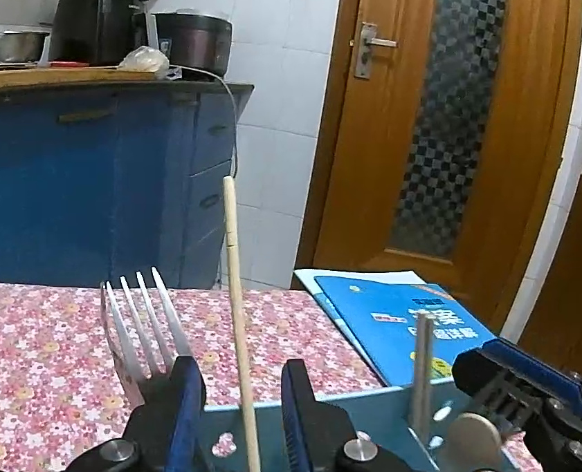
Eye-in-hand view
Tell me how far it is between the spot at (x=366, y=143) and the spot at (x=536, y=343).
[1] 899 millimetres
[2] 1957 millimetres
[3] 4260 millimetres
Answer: 1
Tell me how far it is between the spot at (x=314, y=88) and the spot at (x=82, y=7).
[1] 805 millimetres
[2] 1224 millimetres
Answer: 1
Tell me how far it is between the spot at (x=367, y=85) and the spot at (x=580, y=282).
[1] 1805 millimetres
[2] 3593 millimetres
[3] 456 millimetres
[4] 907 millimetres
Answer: 4
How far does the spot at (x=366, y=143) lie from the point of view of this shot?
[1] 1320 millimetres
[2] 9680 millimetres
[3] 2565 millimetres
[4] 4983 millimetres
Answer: 1
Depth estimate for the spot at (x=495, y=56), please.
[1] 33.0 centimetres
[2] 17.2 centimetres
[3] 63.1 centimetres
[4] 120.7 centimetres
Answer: 4
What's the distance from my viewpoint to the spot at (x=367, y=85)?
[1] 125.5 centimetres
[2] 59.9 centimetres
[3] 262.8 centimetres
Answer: 1
